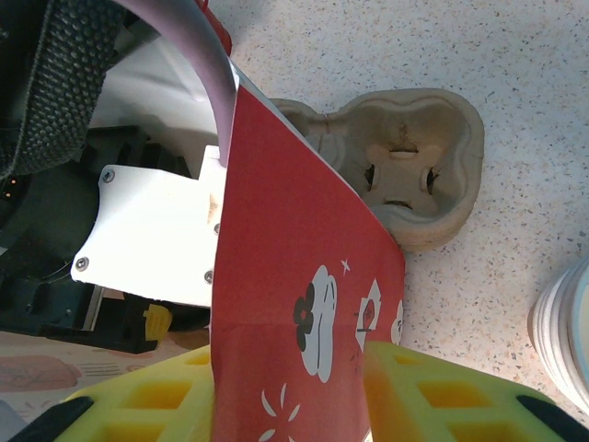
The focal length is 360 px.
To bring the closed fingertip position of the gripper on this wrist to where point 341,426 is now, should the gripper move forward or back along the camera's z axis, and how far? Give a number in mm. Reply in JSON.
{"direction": "forward", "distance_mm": 41}

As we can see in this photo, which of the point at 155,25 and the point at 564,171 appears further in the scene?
the point at 564,171

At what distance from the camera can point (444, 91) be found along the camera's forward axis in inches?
9.53

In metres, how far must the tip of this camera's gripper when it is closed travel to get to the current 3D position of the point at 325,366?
0.029

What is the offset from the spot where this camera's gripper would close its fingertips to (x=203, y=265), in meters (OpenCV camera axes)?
(-0.038, -0.018, 0.051)

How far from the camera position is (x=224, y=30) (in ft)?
1.442

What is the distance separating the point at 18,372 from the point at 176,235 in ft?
0.368

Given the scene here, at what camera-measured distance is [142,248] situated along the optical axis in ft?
0.479

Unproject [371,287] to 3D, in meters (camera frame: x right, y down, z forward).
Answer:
(0.034, 0.029, 0.164)

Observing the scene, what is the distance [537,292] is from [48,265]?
313 mm

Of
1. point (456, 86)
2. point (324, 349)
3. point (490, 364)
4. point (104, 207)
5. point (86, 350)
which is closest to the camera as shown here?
point (324, 349)

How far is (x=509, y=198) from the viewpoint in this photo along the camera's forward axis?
29.4 centimetres

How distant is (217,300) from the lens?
68mm

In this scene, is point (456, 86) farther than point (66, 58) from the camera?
Yes

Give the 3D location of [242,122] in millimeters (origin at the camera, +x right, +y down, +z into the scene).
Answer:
(-11, -20, 72)

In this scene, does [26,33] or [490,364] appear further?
[490,364]

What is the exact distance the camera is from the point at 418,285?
30.4 centimetres

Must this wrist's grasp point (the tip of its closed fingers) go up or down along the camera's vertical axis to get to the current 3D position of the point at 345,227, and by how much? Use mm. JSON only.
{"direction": "up", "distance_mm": 34}

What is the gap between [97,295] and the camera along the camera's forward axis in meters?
0.158

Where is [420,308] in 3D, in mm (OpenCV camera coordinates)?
(104, 70, 299)

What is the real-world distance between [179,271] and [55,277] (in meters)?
0.056

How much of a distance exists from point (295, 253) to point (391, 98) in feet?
0.656

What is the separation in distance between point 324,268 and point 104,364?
15.7 centimetres

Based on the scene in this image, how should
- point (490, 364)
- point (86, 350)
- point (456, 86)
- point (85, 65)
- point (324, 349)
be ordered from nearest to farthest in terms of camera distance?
point (85, 65) < point (324, 349) < point (86, 350) < point (490, 364) < point (456, 86)

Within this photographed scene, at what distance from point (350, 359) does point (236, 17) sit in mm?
459

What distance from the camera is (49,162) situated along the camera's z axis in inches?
3.65

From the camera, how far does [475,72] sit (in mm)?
329
